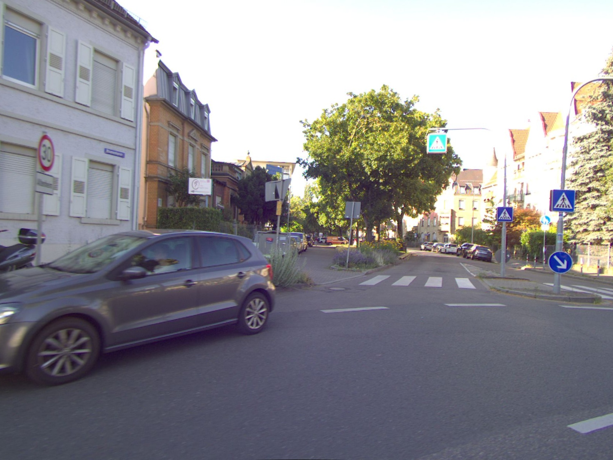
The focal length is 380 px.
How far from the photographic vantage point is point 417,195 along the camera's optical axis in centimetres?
3252

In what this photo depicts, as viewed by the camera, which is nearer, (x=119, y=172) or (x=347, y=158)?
(x=119, y=172)

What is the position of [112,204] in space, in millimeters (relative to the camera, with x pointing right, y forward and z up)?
(-6970, 13456, 869)

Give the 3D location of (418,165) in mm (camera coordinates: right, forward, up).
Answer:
(6969, 23520, 3832)

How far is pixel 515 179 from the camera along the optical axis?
54726mm

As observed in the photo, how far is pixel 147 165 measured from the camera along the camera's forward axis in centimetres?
1978

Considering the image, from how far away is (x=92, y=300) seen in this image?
12.0ft

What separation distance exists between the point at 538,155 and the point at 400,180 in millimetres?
29290

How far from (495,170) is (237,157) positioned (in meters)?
47.7

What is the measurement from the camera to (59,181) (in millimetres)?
11763

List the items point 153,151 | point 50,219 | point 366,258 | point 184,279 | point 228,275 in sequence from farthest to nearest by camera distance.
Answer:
point 153,151, point 366,258, point 50,219, point 228,275, point 184,279

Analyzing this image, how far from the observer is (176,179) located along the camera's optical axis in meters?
20.5

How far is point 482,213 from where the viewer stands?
65936 mm

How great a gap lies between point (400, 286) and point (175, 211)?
11.8 m

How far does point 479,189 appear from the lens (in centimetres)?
6716

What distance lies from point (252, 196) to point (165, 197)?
1132cm

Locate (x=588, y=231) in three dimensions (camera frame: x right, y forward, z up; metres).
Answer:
(19.37, 26.19, -0.11)

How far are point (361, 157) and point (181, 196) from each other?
11.4 metres

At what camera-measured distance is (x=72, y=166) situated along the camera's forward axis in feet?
39.7

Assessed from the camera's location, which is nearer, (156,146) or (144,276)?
(144,276)

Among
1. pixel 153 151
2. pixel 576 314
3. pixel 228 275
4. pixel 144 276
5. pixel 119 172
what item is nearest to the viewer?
pixel 144 276

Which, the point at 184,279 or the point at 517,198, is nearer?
the point at 184,279

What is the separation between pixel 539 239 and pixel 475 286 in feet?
83.8
